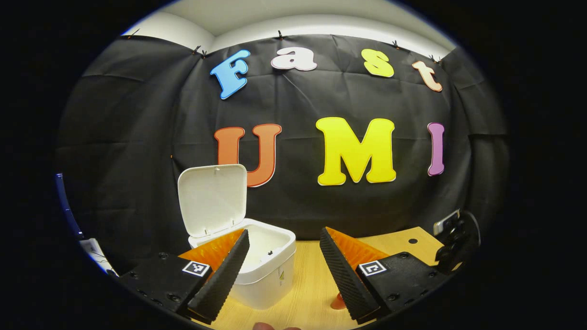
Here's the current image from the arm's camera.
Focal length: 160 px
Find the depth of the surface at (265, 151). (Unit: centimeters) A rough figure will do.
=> The camera sees the surface at (265, 151) at a depth of 59 centimeters.
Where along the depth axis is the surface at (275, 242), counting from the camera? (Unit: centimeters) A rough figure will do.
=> Looking through the camera, the surface at (275, 242) is about 34 centimeters away.
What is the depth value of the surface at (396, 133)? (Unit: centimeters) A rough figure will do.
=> From where the picture was taken, the surface at (396, 133) is about 54 centimeters away.
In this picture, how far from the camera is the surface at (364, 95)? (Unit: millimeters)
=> In this image, the depth of the surface at (364, 95) is roughly 555 millimeters.
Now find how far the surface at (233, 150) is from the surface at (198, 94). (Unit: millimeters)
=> The distance from the surface at (198, 94) to the surface at (233, 150) is 443 millimeters.
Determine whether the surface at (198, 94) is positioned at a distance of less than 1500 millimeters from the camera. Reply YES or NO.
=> YES
